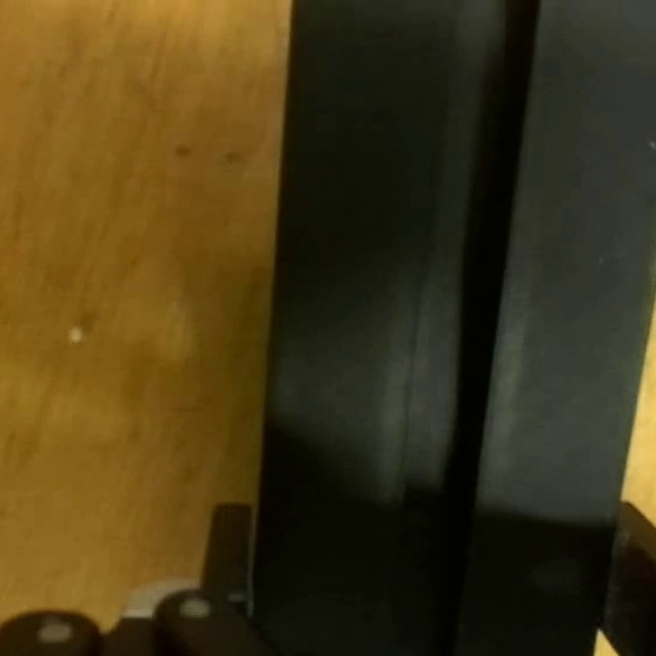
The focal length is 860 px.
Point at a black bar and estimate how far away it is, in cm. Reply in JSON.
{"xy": [614, 54], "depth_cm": 12.2}
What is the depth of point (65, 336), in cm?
18.4
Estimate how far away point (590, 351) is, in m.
0.134
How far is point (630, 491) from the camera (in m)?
0.199
